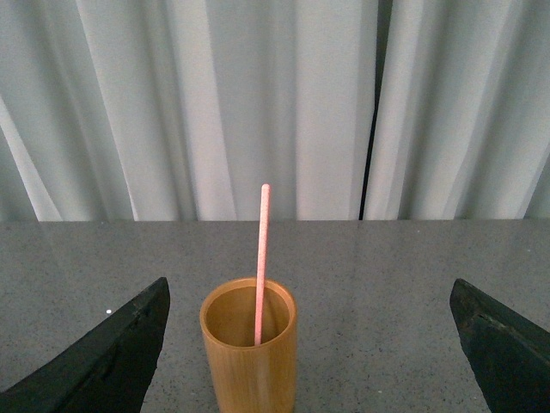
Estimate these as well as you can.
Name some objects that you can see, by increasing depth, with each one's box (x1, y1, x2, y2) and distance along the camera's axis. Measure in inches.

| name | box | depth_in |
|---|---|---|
| brown cup | [199, 277, 297, 413] | 10.7 |
| pink stick | [254, 184, 271, 346] | 11.9 |

